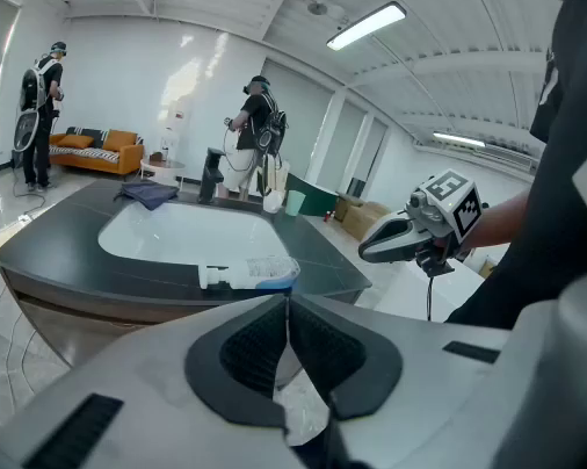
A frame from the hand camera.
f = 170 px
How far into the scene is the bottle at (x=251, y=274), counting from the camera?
It's about 0.272 m away.
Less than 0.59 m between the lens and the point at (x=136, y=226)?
yep
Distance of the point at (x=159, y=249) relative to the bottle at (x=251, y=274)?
0.365 m
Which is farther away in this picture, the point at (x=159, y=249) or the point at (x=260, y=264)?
The more distant is the point at (x=159, y=249).
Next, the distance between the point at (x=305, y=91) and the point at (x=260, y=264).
Approximately 3.709 m.
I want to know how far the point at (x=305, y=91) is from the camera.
Around 2.708 m.
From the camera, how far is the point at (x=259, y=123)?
Close to 1.375 m.
